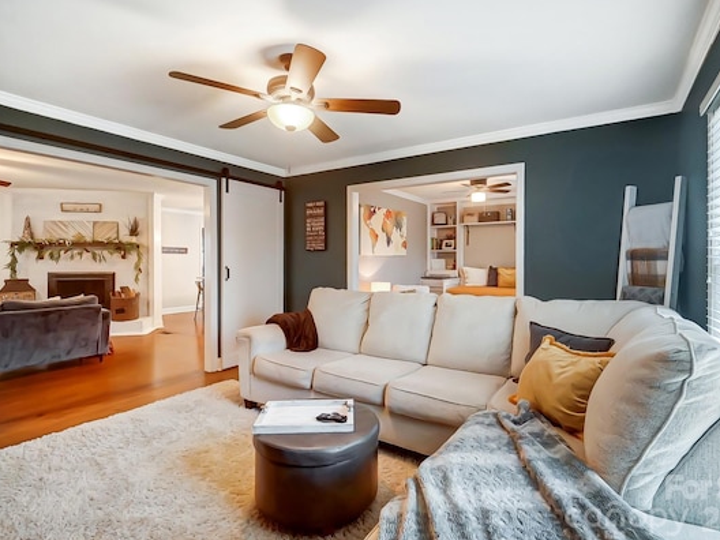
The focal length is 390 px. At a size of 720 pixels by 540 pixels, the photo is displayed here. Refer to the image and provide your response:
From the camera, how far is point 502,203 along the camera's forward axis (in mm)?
7117

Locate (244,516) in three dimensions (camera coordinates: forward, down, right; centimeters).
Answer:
(187, 116, -54)

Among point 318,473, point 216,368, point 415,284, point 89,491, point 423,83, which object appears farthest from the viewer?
point 415,284

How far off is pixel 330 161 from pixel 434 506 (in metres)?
4.18

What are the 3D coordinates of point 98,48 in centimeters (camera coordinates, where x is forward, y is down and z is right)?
(221, -124, -145)

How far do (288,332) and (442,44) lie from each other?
2373mm

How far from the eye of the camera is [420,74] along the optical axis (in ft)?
8.08

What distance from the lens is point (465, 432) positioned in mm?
1614

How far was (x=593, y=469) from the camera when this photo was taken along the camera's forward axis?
1.17m

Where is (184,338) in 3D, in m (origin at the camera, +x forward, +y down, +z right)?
(6.13, 1.06, -2.70)

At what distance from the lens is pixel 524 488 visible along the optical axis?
1.15 m

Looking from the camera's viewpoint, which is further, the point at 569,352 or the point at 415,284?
the point at 415,284

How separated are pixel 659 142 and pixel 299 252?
3.82 m

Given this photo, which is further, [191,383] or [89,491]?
[191,383]

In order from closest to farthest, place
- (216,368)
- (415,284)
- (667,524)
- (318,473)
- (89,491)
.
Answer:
(667,524) < (318,473) < (89,491) < (216,368) < (415,284)

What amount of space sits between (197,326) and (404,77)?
6.07 meters

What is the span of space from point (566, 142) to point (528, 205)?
1.94 ft

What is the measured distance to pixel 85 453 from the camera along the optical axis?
8.11ft

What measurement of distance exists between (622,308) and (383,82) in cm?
206

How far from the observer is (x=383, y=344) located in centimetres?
302

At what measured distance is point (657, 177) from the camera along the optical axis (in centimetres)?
291

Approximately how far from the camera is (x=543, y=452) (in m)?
1.34

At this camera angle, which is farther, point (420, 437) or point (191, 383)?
point (191, 383)
